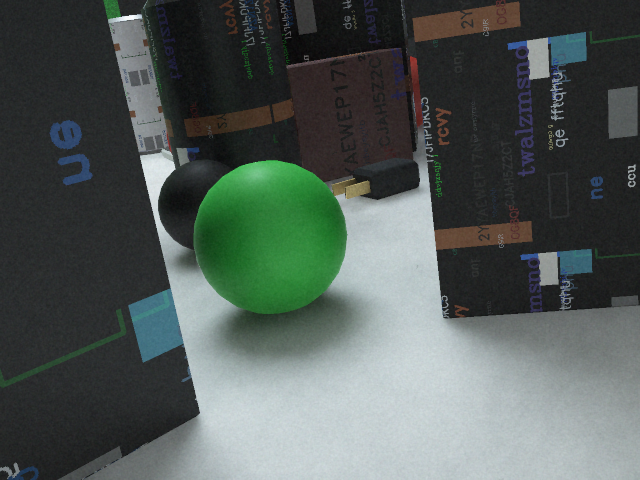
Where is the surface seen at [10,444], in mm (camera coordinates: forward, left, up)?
(138, 65, -43)

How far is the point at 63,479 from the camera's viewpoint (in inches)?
5.76

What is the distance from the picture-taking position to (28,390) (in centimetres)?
13.9

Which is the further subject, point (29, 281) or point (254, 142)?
point (254, 142)

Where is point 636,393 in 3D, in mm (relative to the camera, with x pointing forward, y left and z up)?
(150, -73, -35)

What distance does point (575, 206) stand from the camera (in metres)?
0.184

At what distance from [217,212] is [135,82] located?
1.589 feet

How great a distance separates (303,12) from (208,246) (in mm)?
292

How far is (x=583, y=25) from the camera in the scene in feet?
0.555

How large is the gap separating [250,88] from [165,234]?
0.298 ft

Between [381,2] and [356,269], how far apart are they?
0.252 metres

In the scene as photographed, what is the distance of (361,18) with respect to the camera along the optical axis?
1.455ft

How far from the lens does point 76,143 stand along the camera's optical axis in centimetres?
13.9

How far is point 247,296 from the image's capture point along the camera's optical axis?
20.6 centimetres

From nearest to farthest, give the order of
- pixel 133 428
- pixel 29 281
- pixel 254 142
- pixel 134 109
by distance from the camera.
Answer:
pixel 29 281 < pixel 133 428 < pixel 254 142 < pixel 134 109

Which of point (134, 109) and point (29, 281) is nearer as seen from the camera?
point (29, 281)

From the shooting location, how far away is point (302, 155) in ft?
1.327
